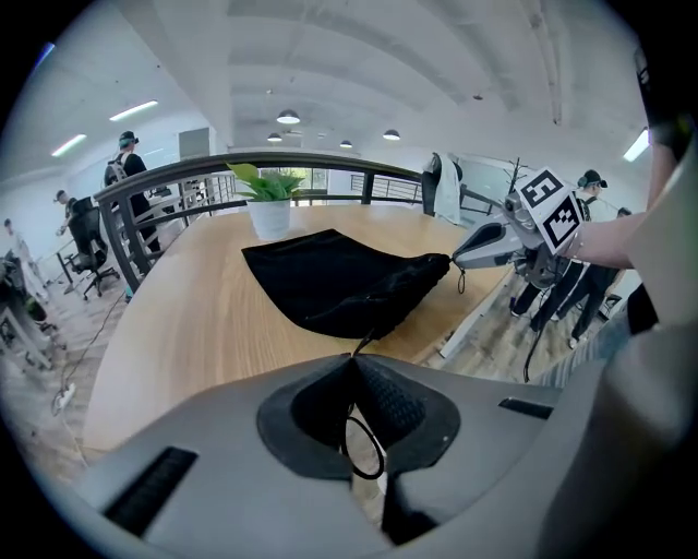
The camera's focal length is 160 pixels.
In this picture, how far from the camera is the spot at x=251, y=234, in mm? 413 millimetres
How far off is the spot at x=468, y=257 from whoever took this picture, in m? 0.22 metres
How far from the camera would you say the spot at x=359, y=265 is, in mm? 306 millimetres
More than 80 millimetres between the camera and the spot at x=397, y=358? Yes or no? yes
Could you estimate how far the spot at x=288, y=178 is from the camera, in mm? 347 millimetres
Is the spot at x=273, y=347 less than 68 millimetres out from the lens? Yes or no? no
